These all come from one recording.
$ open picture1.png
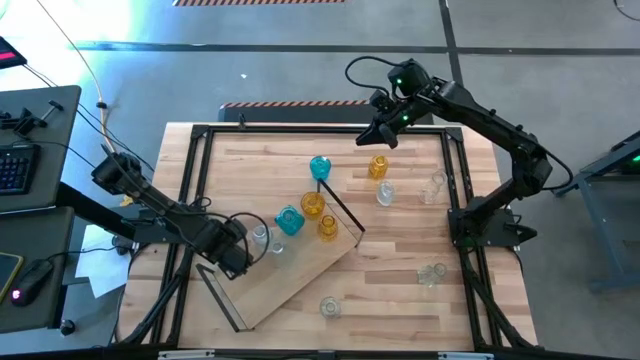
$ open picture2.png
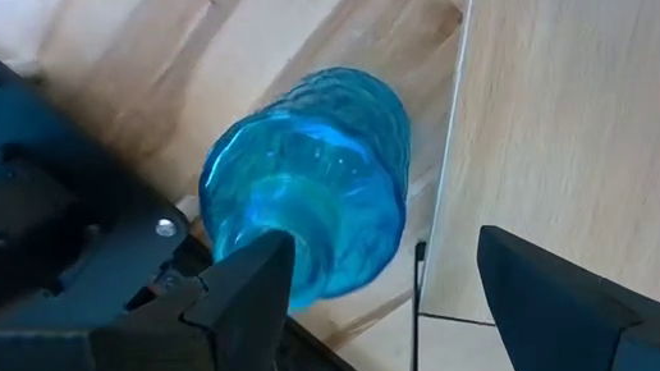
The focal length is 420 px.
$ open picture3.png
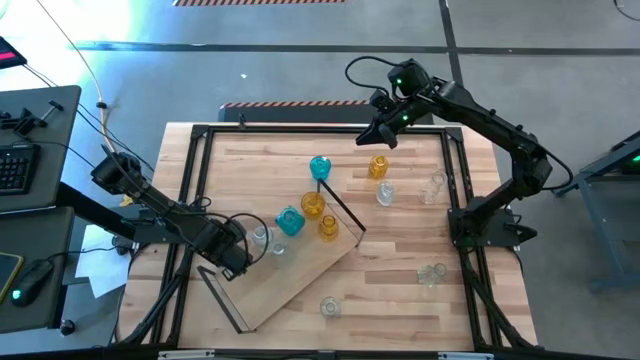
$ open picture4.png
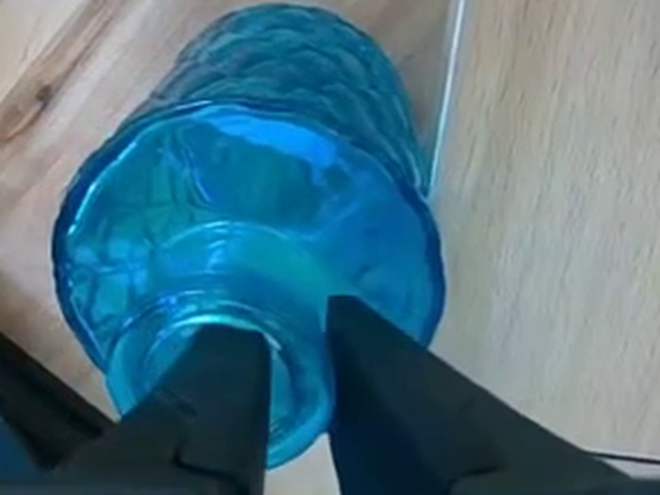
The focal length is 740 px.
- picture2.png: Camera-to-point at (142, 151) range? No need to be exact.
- About 227 millimeters.
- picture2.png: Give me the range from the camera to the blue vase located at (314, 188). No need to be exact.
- About 108 millimeters.
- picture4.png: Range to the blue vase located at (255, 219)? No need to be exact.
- About 106 millimeters.
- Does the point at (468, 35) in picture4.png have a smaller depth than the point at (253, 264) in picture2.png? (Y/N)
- N.
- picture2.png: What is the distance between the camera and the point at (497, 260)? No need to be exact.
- About 91 millimeters.
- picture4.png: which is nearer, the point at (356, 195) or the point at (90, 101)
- The point at (356, 195).
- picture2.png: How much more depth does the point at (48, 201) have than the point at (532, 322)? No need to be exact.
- About 116 millimeters.
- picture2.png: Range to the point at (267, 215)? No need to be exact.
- About 104 millimeters.
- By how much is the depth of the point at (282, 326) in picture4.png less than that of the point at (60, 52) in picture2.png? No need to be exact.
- 116 millimeters.
